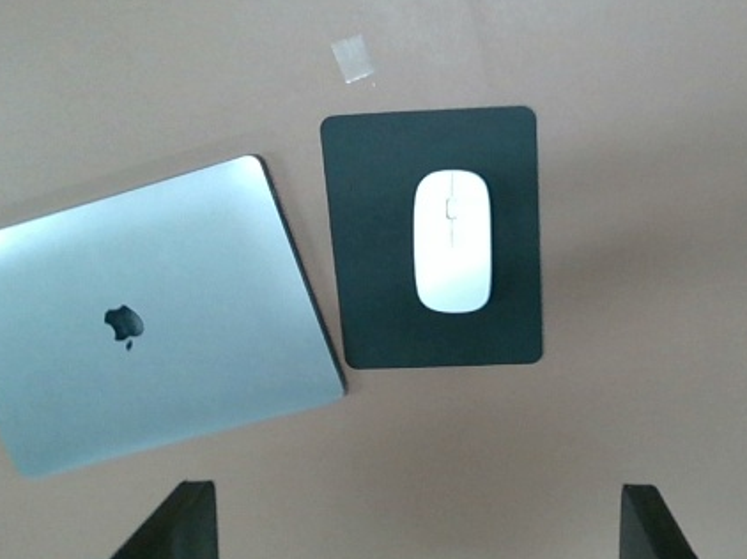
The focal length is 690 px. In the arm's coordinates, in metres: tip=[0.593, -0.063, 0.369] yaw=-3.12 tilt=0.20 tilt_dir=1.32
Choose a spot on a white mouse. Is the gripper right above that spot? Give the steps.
White mouse: at (452, 197)
Going straight down, the gripper lands at: (475, 194)
Offset right in the image ≈ -0.017 m
Offset up in the image ≈ -0.002 m
Image right, in the arm's axes = (cos(yaw), sin(yaw)) = (cos(-3.12), sin(-3.12)) = (-1.000, -0.022)
Image up, in the arm's axes = (-sin(yaw), cos(yaw)) = (0.022, -1.000)
Move = offset right × image right + offset up × image up = -0.017 × (-1.000, -0.022) + (-0.002) × (0.022, -1.000) = (0.017, 0.002) m
Goal = tip + move = (0.593, -0.063) + (0.017, 0.002) = (0.610, -0.061) m
Length of the move = √(0.017² + 0.002²) = 0.017 m
Lined up (within 0.02 m)? 0.017 < 0.02, so yes
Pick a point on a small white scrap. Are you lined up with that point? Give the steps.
Small white scrap: at (349, 52)
Going straight down, the gripper lands at: (475, 194)
Offset right in the image ≈ -0.092 m
Offset up in the image ≈ 0.101 m
Image right, in the arm's axes = (cos(yaw), sin(yaw)) = (cos(-3.12), sin(-3.12)) = (-1.000, -0.022)
Image up, in the arm's axes = (-sin(yaw), cos(yaw)) = (0.022, -1.000)
Move = offset right × image right + offset up × image up = -0.092 × (-1.000, -0.022) + 0.101 × (0.022, -1.000) = (0.094, -0.099) m
Goal = tip + move = (0.593, -0.063) + (0.094, -0.099) = (0.687, -0.162) m
Length of the move = √(0.094² + (-0.099)²) = 0.137 m
Lined up (within 0.02 m)? 0.137 ≥ 0.02, so no
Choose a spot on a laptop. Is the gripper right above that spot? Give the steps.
Laptop: at (146, 317)
Going straight down, the gripper lands at: (475, 194)
Offset right in the image ≈ -0.261 m
Offset up in the image ≈ -0.097 m
Image right, in the arm's axes = (cos(yaw), sin(yaw)) = (cos(-3.12), sin(-3.12)) = (-1.000, -0.022)
Image up, in the arm's axes = (-sin(yaw), cos(yaw)) = (0.022, -1.000)
Move = offset right × image right + offset up × image up = -0.261 × (-1.000, -0.022) + (-0.097) × (0.022, -1.000) = (0.259, 0.103) m
Goal = tip + move = (0.593, -0.063) + (0.259, 0.103) = (0.852, 0.040) m
Length of the move = √(0.259² + 0.103²) = 0.279 m
Lined up (within 0.02 m)? 0.279 ≥ 0.02, so no
